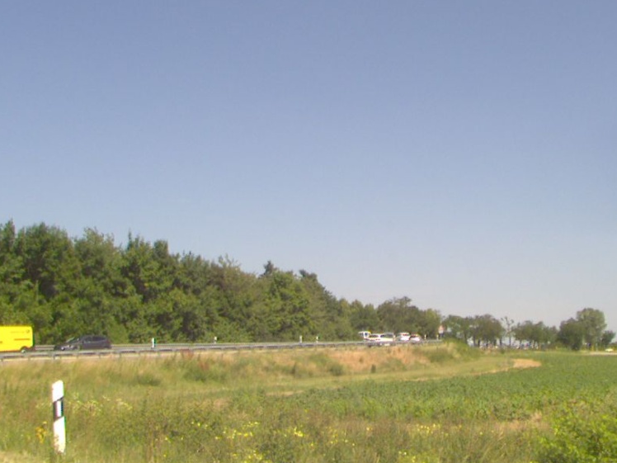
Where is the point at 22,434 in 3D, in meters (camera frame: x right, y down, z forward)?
(-4.53, 3.10, 12.68)

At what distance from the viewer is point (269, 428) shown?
11.4 meters

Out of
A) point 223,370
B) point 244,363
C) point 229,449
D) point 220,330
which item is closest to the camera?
point 229,449

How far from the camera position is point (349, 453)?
9.58m

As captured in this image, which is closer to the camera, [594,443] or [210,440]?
[594,443]

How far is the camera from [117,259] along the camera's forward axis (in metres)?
75.3

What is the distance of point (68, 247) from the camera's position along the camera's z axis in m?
69.1

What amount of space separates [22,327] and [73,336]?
11361mm

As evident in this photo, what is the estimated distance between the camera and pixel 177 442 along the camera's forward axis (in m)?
13.0

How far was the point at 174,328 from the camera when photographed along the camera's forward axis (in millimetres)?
73993

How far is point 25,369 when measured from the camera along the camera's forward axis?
36301 millimetres

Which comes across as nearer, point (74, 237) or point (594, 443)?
point (594, 443)

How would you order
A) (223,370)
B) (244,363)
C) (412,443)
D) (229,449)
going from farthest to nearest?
(244,363) > (223,370) > (229,449) > (412,443)

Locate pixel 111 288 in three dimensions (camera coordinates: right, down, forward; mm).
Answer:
(-17091, 4811, 70659)

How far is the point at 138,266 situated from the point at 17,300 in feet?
45.4

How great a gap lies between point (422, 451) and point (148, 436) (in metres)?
5.41

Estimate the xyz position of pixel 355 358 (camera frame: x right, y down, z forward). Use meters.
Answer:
(4.21, 11.07, 72.35)

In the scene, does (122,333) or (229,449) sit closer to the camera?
(229,449)

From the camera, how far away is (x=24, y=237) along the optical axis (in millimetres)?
65594

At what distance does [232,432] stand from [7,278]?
2227 inches

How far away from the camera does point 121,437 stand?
44.6 ft

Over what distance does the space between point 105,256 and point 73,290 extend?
13.7 feet

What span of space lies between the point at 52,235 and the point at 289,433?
198 ft
